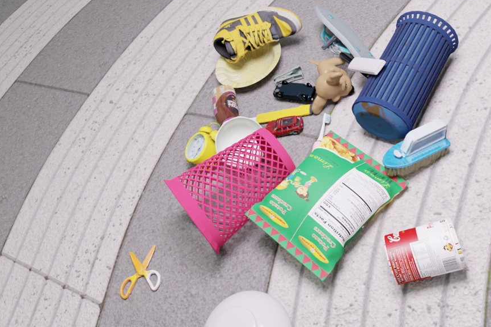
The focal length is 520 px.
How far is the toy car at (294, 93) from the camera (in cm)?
124.1
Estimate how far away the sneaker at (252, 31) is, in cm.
131.9
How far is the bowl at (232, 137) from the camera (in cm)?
117.6
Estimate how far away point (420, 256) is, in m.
0.833
